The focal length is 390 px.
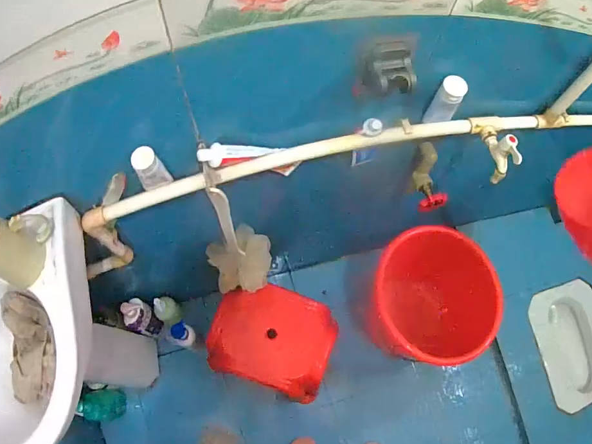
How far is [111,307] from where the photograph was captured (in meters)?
1.007

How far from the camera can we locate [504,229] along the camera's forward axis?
1314 millimetres

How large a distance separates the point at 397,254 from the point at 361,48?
1.845 ft

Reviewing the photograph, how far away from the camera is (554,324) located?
4.017 ft

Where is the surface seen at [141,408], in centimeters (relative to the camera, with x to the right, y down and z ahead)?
(-51.6, 55.4, 108.0)

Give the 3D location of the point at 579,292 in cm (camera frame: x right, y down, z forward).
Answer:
(110.1, 23.3, 123.1)

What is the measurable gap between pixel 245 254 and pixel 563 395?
1.229 metres

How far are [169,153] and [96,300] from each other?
2.030 ft

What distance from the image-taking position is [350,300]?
1307 mm

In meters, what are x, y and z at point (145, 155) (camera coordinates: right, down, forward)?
(-0.201, -0.095, 0.495)

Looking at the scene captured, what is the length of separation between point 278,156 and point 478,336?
67.6 centimetres

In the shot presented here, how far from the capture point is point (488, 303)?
90.0 cm

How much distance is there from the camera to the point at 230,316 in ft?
3.309

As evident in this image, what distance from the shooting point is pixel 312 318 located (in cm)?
101.2

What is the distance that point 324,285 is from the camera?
1.279m

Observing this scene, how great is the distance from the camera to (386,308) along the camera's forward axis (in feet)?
2.941
